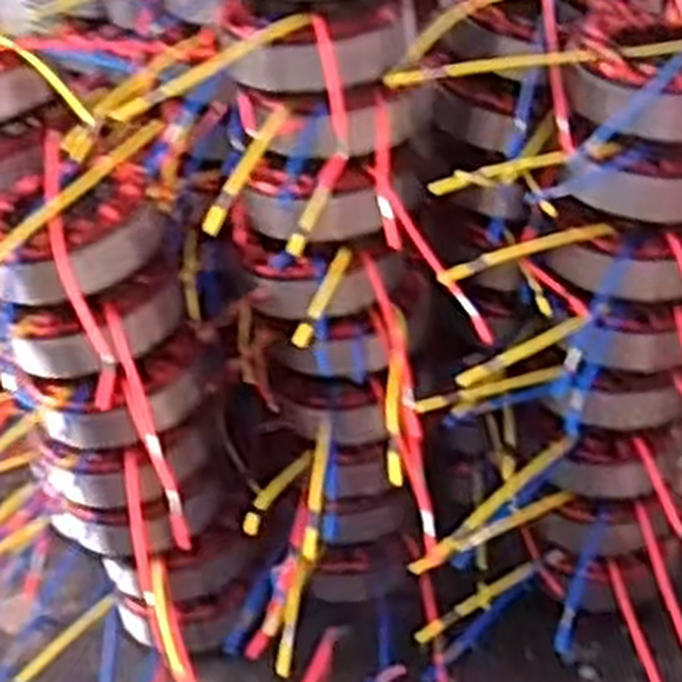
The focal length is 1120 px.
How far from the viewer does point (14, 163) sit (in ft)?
1.89

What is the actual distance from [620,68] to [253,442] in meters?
0.33

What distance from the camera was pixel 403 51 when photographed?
0.51 m

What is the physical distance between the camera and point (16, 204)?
54.4cm

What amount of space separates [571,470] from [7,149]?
337mm

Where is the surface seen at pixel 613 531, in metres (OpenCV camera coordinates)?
(0.144, 0.099, 0.597)

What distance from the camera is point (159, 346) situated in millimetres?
537

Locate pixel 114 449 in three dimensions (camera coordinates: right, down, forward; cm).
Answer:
(-10.9, 5.1, 54.7)

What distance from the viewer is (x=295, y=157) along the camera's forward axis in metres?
0.52

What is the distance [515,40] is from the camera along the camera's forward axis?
54.0 cm

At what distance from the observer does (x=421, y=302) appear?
57.5 cm

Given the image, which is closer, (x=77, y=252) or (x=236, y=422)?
(x=77, y=252)

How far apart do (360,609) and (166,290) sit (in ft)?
0.71

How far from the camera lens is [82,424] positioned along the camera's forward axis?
1.773 feet

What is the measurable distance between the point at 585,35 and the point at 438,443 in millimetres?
283

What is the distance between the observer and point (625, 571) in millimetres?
603

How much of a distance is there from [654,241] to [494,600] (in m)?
0.22

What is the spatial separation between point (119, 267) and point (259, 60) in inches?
4.48

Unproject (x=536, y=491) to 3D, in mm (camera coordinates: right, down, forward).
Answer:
(101, 77, 583)
